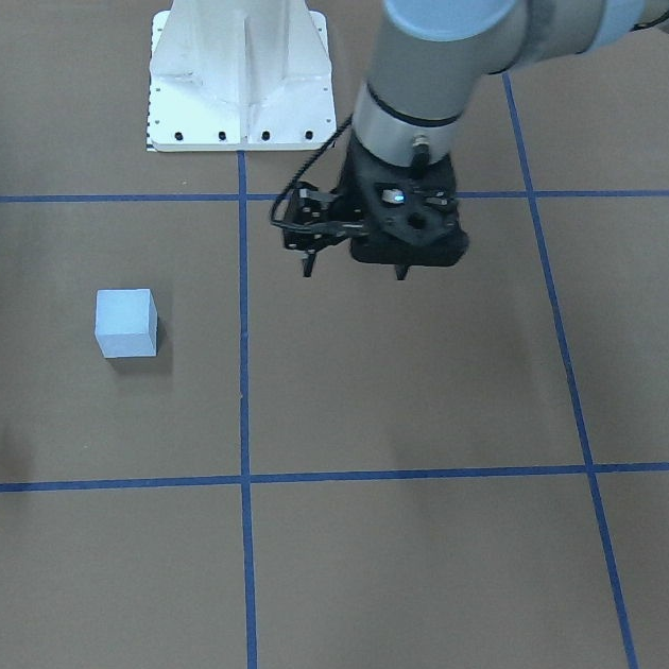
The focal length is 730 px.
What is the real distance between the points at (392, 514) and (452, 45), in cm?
51.5
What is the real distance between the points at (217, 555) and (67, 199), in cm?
52.2
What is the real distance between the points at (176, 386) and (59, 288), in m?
0.205
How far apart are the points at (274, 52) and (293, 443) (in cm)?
53.0
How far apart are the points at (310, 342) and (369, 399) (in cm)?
10.4
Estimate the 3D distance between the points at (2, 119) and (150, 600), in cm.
70.4
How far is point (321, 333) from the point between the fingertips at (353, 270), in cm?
21.4
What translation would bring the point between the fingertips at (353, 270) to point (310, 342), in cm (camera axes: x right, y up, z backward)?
-3.7, -5.7, -20.4
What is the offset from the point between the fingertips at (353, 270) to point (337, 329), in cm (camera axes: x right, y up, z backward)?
-0.4, -4.0, -21.4
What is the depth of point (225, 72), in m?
0.993
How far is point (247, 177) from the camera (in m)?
1.016
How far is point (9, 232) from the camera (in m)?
0.961
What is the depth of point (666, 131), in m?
1.080
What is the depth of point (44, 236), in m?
0.960
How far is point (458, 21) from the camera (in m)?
0.434
